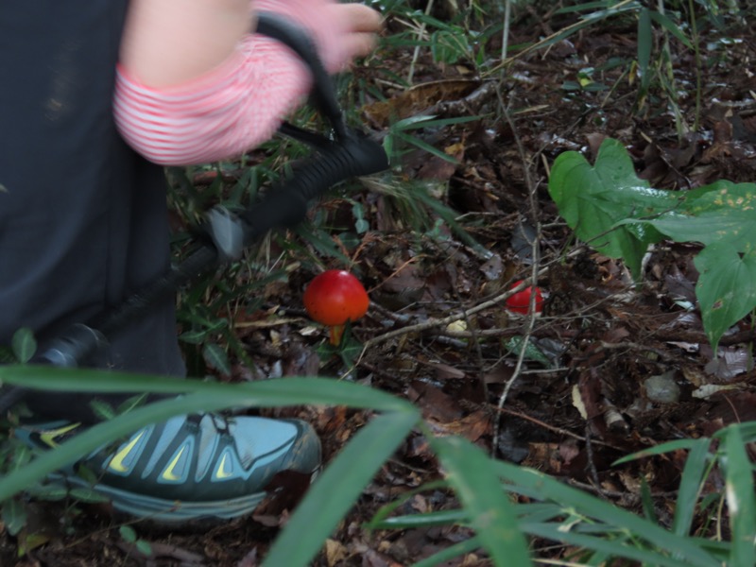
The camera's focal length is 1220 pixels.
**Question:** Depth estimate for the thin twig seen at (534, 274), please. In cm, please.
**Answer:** Roughly 114.8 cm.

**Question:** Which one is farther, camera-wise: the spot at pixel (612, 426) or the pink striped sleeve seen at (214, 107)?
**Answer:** The spot at pixel (612, 426).

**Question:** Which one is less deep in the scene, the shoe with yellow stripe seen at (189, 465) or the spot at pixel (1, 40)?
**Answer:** The spot at pixel (1, 40).

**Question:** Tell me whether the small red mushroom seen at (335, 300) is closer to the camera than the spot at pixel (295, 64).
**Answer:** Nope.

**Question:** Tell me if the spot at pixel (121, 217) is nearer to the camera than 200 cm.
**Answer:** Yep.

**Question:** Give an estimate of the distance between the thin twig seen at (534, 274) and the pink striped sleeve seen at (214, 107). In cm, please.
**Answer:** Roughly 39.3 cm.

